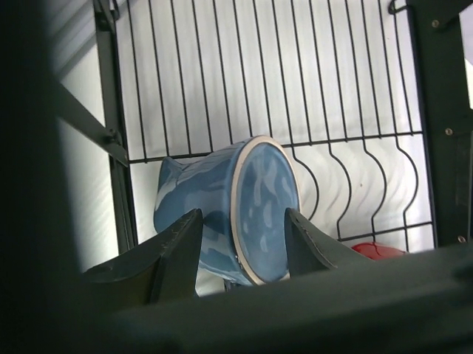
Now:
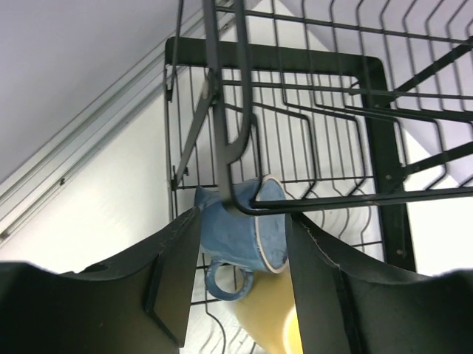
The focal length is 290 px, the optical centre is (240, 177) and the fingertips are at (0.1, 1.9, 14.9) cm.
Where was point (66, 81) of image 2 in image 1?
out of view
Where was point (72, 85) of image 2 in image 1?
out of view
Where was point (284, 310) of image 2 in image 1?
out of view
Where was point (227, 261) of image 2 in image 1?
[208, 271]
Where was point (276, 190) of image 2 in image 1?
[274, 159]
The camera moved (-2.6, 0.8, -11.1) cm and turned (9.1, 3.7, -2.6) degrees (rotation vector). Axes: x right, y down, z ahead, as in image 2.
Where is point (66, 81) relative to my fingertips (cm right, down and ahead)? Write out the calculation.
Match in image 1: out of view, so can't triangulate
Depth ≈ 28.4 cm
Right of the camera ≈ -17.3 cm
Down from the camera ≈ -9.6 cm
Offset = (right, down, depth) - fingertips = (-17.3, -9.6, 28.4) - (0.1, 1.9, 14.9) = (-17.4, -11.5, 13.5) cm
Would closing now pinch that exact spot? no
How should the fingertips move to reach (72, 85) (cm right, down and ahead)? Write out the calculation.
Match in image 1: out of view, so can't triangulate
Depth ≈ 29.9 cm
Right of the camera ≈ -17.6 cm
Down from the camera ≈ -9.6 cm
Offset = (right, down, depth) - fingertips = (-17.6, -9.6, 29.9) - (0.1, 1.9, 14.9) = (-17.7, -11.5, 15.0) cm
Would closing now pinch that exact spot? no
